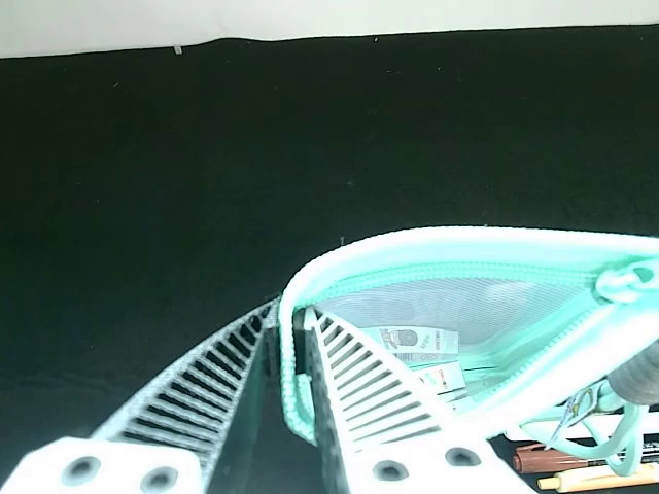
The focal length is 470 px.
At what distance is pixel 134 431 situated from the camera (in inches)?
3.27

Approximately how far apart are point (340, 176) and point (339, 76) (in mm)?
67

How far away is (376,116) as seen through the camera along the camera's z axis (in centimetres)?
29.6

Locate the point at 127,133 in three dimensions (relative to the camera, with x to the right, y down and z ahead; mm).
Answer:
(-120, -68, 295)

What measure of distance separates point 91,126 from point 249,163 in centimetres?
10.3

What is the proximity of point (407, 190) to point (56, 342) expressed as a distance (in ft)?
0.743

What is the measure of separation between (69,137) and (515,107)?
0.281 meters

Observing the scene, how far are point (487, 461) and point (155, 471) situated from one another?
0.169ft

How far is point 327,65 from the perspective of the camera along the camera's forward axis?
0.303m

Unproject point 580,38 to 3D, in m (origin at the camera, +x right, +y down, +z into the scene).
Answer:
(0.171, -0.132, 0.306)

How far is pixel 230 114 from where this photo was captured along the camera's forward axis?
297mm

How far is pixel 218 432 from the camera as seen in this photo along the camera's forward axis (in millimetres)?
86

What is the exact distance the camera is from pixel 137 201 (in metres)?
0.288

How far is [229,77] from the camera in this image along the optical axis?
301 mm

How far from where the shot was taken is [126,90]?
0.983 feet

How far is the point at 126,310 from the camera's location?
27.7 cm

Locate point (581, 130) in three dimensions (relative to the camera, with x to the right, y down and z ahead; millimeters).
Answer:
(164, -69, 294)

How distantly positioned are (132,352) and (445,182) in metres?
0.212
